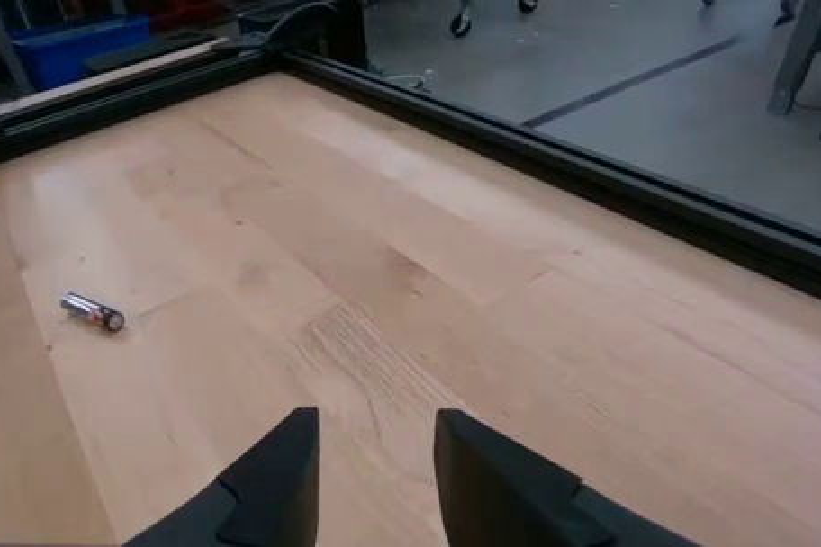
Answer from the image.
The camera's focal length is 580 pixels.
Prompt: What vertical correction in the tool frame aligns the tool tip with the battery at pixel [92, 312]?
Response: 4.8cm down

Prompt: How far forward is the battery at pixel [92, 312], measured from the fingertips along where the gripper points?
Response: approximately 19.8cm

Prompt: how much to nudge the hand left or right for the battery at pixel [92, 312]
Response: 13.6cm left

